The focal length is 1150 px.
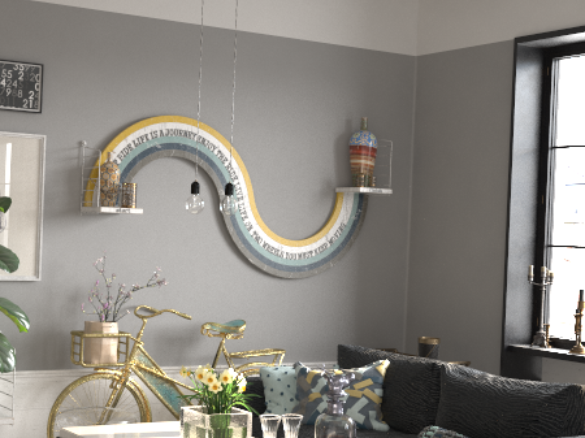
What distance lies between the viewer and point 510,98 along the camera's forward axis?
6.98 metres

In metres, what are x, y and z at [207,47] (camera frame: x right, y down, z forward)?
(-0.51, -1.02, 6.87)

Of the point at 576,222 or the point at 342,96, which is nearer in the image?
the point at 342,96

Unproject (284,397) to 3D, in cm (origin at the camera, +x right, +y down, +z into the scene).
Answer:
(-5, 96, 619)

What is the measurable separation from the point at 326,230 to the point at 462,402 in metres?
2.06

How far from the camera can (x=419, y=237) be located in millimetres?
7630

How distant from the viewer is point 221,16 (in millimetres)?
6916

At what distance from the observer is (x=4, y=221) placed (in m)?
6.17

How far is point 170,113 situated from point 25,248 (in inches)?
46.9

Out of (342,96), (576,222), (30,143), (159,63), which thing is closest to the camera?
(30,143)

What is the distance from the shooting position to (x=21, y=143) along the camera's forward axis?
6.21 meters

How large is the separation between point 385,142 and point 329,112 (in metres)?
0.48

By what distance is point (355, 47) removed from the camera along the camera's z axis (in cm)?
746

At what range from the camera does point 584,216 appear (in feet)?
155

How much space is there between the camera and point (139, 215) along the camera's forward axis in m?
6.63

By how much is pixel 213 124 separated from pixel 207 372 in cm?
245

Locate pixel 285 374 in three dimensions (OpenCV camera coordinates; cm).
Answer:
(-4, 86, 629)

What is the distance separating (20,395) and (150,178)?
1.44 m

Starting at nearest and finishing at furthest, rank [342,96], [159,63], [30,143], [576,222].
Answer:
[30,143]
[159,63]
[342,96]
[576,222]

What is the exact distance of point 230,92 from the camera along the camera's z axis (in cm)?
696

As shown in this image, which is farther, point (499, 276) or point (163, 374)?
point (499, 276)

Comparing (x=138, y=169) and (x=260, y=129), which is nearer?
(x=138, y=169)

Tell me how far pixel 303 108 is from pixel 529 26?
4.75ft
